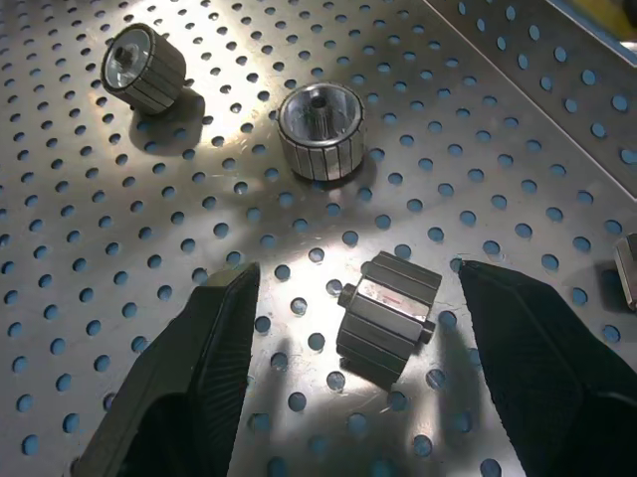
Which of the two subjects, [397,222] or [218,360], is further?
[397,222]

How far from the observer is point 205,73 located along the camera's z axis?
0.205 metres

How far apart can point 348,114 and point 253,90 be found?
66 mm

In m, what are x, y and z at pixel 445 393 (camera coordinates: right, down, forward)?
(0.041, 0.049, 0.125)

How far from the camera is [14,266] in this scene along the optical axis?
167 mm

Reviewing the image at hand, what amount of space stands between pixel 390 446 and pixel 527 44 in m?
0.170

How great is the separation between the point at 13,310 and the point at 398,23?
0.222m

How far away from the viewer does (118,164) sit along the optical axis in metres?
0.187

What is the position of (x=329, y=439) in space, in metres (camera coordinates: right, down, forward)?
(0.003, 0.063, 0.124)

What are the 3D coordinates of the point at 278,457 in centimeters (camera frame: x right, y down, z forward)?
(-1.3, 6.9, 12.4)

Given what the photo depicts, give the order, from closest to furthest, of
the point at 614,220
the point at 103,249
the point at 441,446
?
the point at 441,446
the point at 614,220
the point at 103,249

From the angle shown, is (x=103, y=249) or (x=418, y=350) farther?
(x=103, y=249)

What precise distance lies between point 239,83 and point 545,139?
5.71 inches

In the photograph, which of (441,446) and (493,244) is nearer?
(441,446)

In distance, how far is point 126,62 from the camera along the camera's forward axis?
17.8 cm

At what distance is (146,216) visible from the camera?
170 millimetres

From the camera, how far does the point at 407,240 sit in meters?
0.150

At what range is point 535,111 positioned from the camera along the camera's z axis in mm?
168

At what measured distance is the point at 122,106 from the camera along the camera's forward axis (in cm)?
20.2

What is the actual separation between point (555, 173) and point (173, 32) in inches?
8.39

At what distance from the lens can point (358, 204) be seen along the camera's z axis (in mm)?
160

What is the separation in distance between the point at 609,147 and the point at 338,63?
124 millimetres

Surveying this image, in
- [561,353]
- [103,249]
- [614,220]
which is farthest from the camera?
[103,249]
